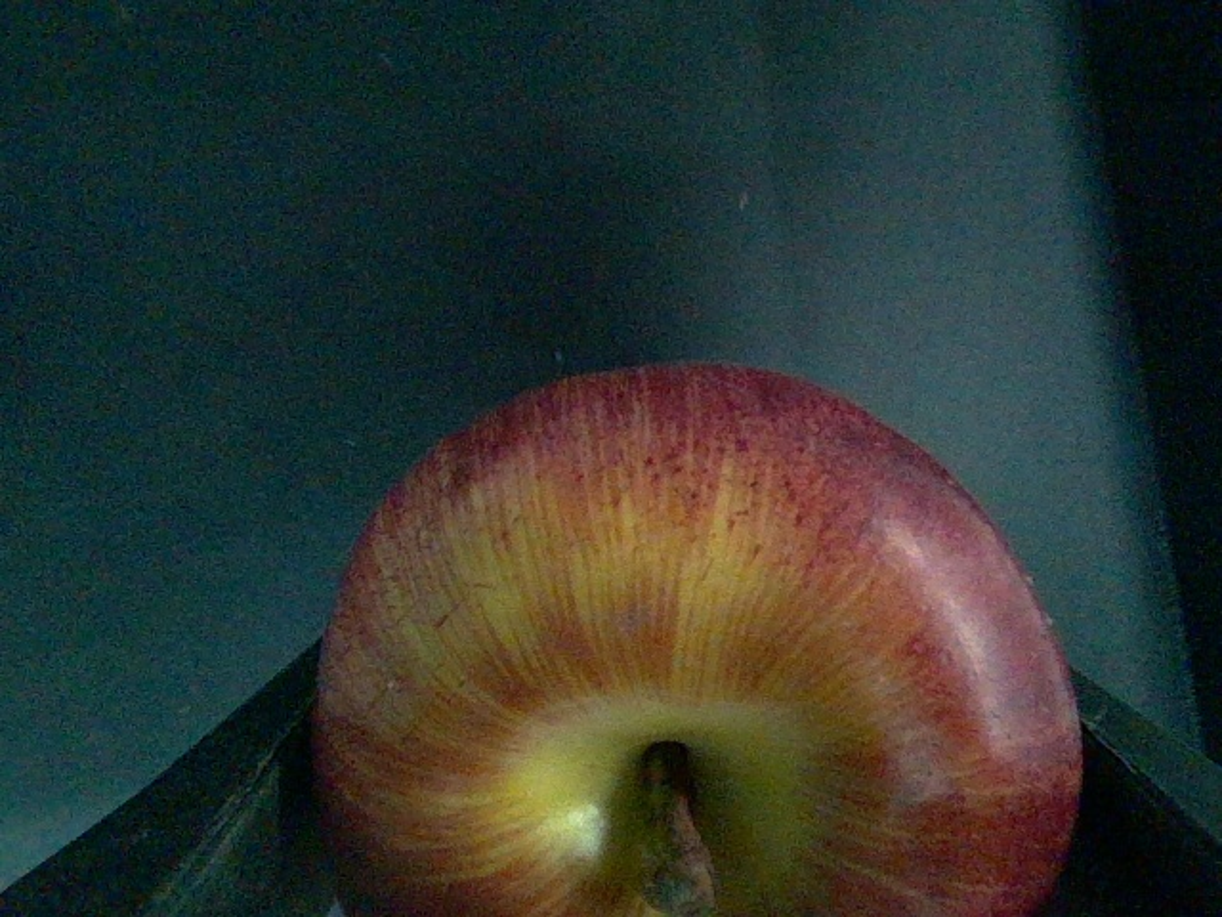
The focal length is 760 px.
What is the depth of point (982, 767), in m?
0.061
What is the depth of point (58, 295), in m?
0.272
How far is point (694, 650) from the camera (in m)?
0.061
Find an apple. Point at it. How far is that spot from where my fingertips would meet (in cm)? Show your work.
Where the fingertips would meet: at (671, 638), depth ≈ 10.0 cm
Apple: at (697, 652), depth ≈ 6.1 cm
Forward = object depth - fingertip depth = 6.1 - 10.0 = -3.9 cm
Right of the fingertips ≈ -0.1 cm
Down from the fingertips ≈ -0.8 cm
Total distance = sqrt(forward^2 + right^2 + down^2) = sqrt((-3.9)^2 + (-0.1)^2 + (-0.8)^2) = 4.0 cm
